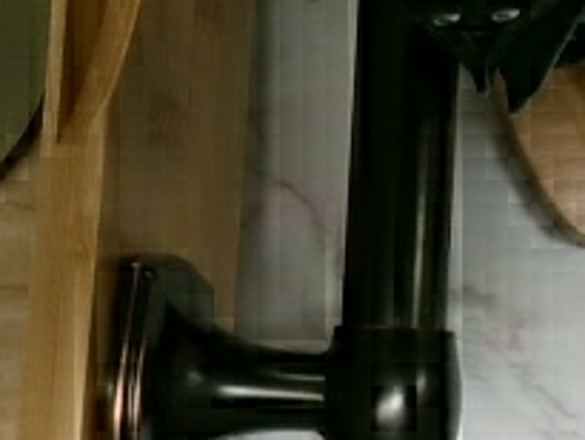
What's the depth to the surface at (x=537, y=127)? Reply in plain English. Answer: From where the picture was taken, the surface at (x=537, y=127) is about 241 millimeters away.
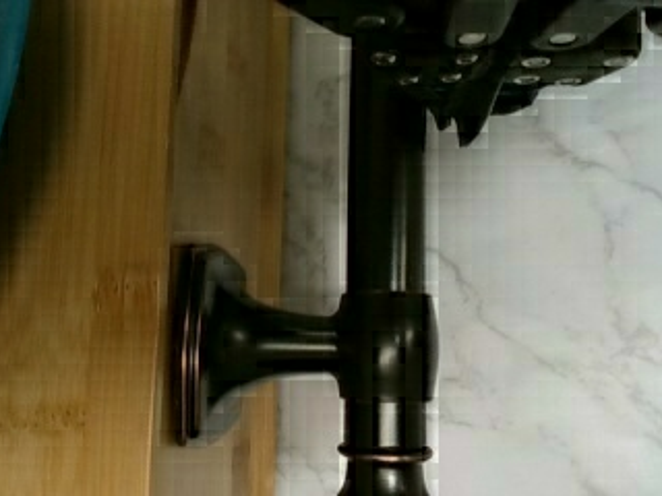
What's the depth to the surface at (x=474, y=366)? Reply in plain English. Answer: From where the picture was taken, the surface at (x=474, y=366) is about 246 millimeters away.
